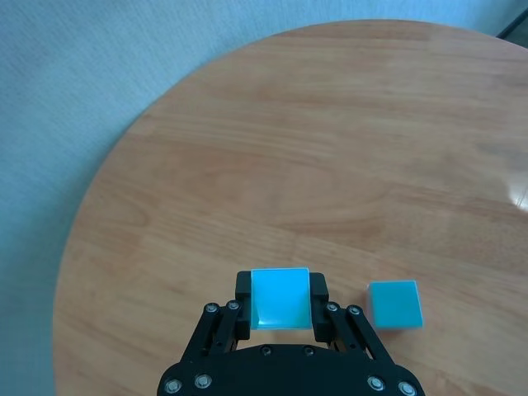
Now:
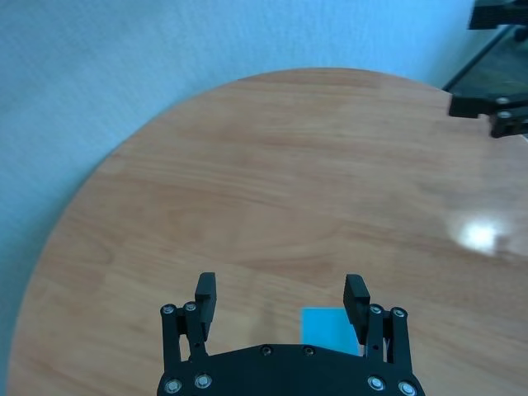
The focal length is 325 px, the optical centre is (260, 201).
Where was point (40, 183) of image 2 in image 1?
[71, 144]
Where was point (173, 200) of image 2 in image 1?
[208, 161]
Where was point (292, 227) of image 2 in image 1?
[336, 189]
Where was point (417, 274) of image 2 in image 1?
[475, 239]
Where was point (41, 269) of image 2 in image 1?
[77, 230]
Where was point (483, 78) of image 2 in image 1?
out of view
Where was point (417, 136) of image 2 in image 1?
[475, 92]
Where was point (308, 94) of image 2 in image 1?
[351, 49]
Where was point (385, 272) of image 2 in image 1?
[440, 237]
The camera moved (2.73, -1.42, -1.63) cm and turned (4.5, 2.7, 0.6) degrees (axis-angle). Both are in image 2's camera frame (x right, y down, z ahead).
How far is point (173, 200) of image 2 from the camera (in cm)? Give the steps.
In image 1: (208, 161)
Lens distortion: small
Without the rotation = (208, 161) rotated by (-4.5, -2.7, -0.6) degrees = (192, 187)
Parallax in x = 192 - 173 = 19 px
Pixels from centre = 192 - 260 = -68 px
Depth = (focal length · move right - pixels from centre · move ahead) / parallax = (325 · 2.73 - (-68) · (-1.63)) / 19 = (887.25 - 110.84) / 19 = 776.41 / 19 = 40.9 cm
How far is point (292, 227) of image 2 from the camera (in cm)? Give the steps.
In image 1: (336, 189)
Lens distortion: small
Without the rotation = (336, 189) rotated by (-4.5, -2.7, -0.6) degrees = (320, 214)
Parallax in x = 320 - 292 = 28 px
Pixels from centre = 320 - 260 = 60 px
Depth = (focal length · move right - pixels from centre · move ahead) / parallax = (325 · 2.73 - 60 · (-1.63)) / 28 = (887.25 - (-97.8)) / 28 = 985.05 / 28 = 35.2 cm
